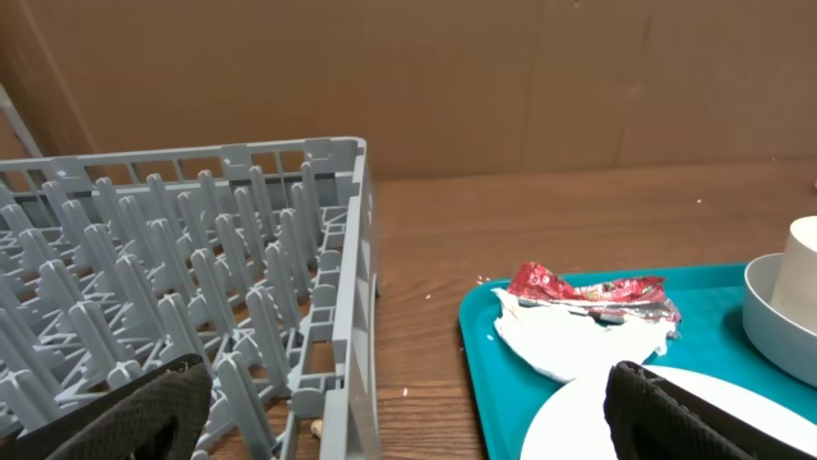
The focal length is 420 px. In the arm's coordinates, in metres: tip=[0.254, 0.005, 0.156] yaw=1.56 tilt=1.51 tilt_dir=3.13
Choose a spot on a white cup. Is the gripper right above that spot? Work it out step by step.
White cup: pixel (795, 286)
Going straight down, the gripper lands: below the picture
Gap right in the picture ≈ 0.252 m
Gap up in the picture ≈ 0.152 m
Picture right, in the arm's axes = (cos(yaw), sin(yaw)) = (cos(1.56), sin(1.56)) = (0.011, 1.000)
Picture up, in the arm's axes = (-sin(yaw), cos(yaw)) = (-1.000, 0.011)
Move = gap right * picture right + gap up * picture up = 0.252 * (0.011, 1.000) + 0.152 * (-1.000, 0.011) = (-0.149, 0.254) m
Goal = tip + move = (0.254, 0.005) + (-0.149, 0.254) = (0.105, 0.259) m
Length of the move = sqrt((-0.149)^2 + 0.254^2) = 0.294 m
Lined up (within 0.02 m)? 0.294 >= 0.02, so no
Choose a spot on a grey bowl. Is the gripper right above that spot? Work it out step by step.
Grey bowl: pixel (784, 340)
Going straight down, the gripper lands: below the picture
Gap right in the picture ≈ 0.245 m
Gap up in the picture ≈ 0.135 m
Picture right, in the arm's axes = (cos(yaw), sin(yaw)) = (cos(1.56), sin(1.56)) = (0.011, 1.000)
Picture up, in the arm's axes = (-sin(yaw), cos(yaw)) = (-1.000, 0.011)
Move = gap right * picture right + gap up * picture up = 0.245 * (0.011, 1.000) + 0.135 * (-1.000, 0.011) = (-0.132, 0.246) m
Goal = tip + move = (0.254, 0.005) + (-0.132, 0.246) = (0.122, 0.251) m
Length of the move = sqrt((-0.132)^2 + 0.246^2) = 0.279 m
Lined up (within 0.02 m)? 0.279 >= 0.02, so no
